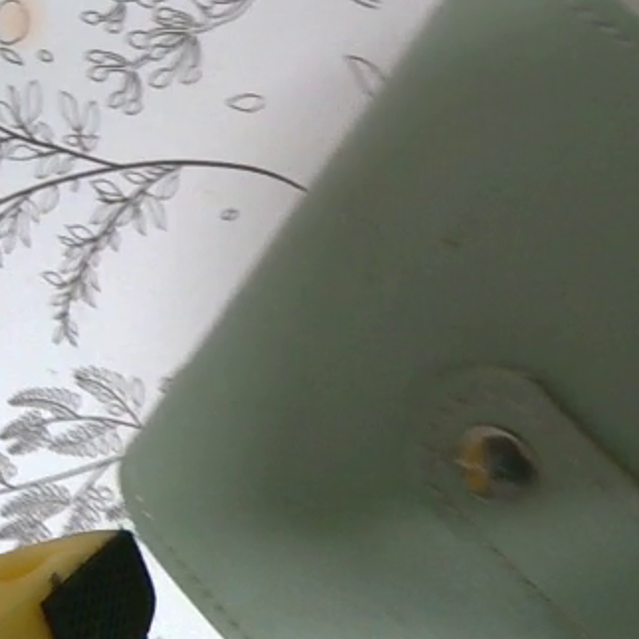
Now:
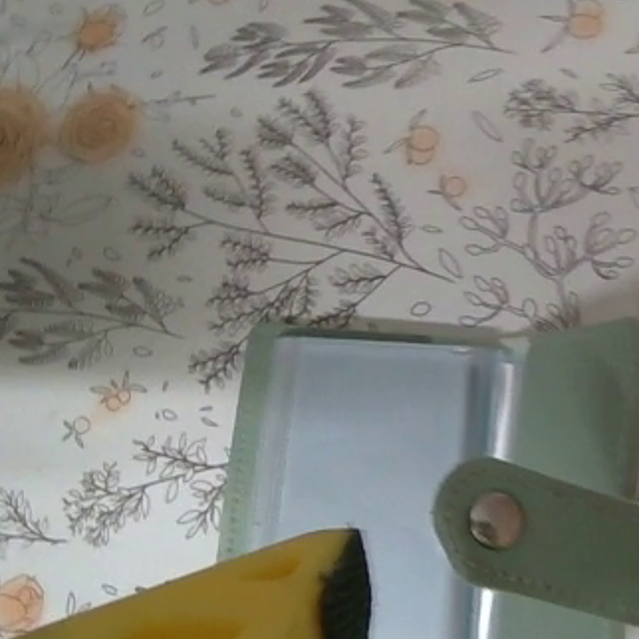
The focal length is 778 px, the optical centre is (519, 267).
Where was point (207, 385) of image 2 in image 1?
out of view
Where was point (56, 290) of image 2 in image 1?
out of view
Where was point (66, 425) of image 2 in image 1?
out of view
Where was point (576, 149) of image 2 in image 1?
out of view
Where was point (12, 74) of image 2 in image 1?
out of view
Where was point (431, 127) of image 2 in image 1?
out of view
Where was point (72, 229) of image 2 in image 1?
out of view
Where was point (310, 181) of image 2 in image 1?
out of view
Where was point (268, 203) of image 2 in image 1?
out of view
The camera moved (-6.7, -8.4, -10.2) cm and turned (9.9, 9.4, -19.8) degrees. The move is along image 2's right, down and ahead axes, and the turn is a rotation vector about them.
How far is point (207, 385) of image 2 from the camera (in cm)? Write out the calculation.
In image 1: out of view, so can't triangulate
Depth ≈ 25.0 cm
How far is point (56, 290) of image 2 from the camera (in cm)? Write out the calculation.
In image 1: out of view, so can't triangulate
Depth ≈ 26.4 cm
